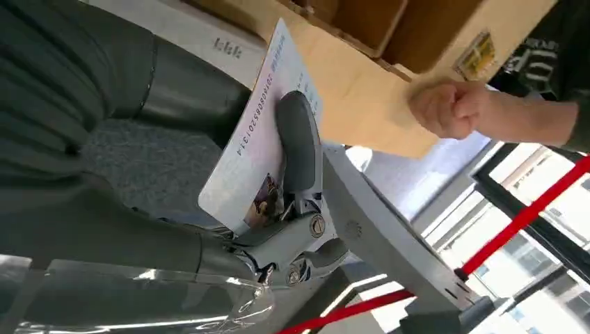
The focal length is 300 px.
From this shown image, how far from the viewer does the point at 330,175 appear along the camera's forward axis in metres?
1.369

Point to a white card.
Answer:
(252, 162)

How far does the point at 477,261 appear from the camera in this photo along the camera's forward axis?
1.256 metres

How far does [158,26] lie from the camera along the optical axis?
195mm

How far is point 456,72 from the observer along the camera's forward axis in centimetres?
46.6

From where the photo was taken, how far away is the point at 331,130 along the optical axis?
0.397 meters

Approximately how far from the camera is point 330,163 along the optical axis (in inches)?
55.11
